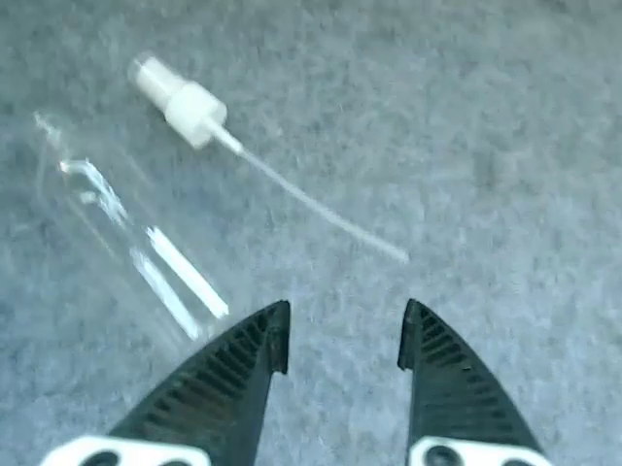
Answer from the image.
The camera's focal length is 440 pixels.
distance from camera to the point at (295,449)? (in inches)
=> 8.0
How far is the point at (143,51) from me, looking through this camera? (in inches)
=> 8.2
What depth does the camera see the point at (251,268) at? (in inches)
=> 8.2
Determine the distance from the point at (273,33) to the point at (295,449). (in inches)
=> 7.9
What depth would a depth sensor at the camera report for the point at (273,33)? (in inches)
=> 8.6
